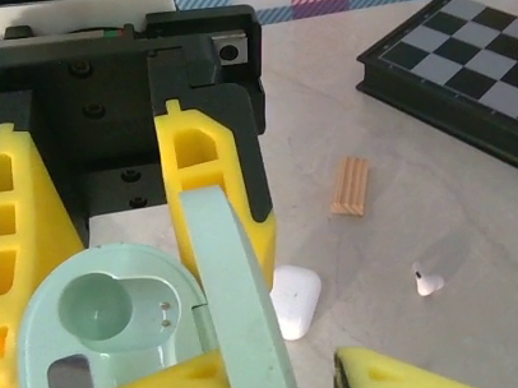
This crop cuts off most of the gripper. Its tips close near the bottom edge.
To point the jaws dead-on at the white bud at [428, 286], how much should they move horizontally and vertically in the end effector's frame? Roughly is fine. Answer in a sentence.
It's 4 inches right and 7 inches down in the gripper's frame.
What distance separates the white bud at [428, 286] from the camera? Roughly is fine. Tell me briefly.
That's 16 inches.
